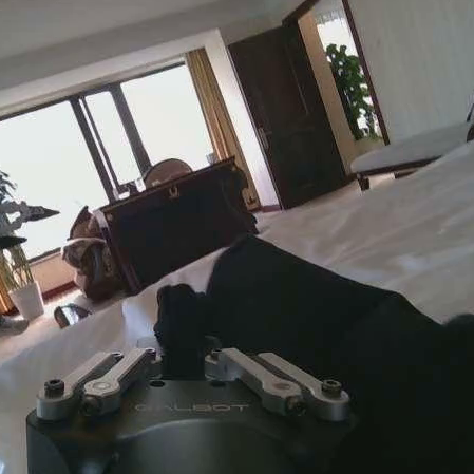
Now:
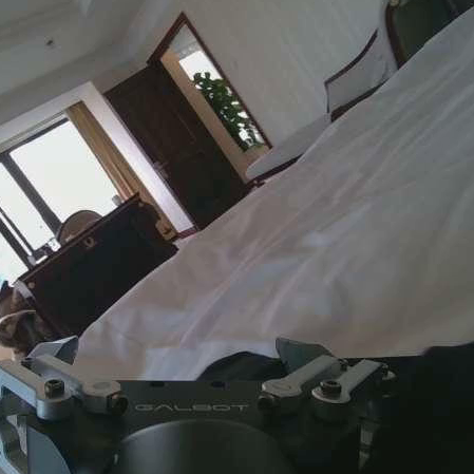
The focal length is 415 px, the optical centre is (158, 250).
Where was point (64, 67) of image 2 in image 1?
[197, 8]
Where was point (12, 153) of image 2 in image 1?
[122, 85]
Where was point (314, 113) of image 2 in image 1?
[449, 118]
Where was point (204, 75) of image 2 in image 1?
[339, 48]
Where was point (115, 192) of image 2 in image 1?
[211, 150]
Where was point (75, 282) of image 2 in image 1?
[149, 226]
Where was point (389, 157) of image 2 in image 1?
out of view
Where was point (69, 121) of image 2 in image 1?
[185, 66]
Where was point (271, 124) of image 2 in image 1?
[396, 118]
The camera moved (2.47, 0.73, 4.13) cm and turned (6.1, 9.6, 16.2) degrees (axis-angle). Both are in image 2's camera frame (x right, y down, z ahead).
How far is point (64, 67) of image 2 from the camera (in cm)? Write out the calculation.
Same point in image 1: (197, 8)
Lens distortion: small
Corrected for the turn = (197, 8) rotated by (-6.1, -9.6, -16.2) degrees = (68, 70)
Disparity in x = 68 - 64 = 4 px, too small to triangulate
Estimated depth ~ 455.5 cm
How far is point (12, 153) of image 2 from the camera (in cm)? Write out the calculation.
Same point in image 1: (122, 85)
Lens distortion: small
Corrected for the turn = (122, 85) rotated by (-6.1, -9.6, -16.2) degrees = (14, 155)
Disparity in x = 14 - 12 = 2 px, too small to triangulate
Estimated depth ~ 493.4 cm
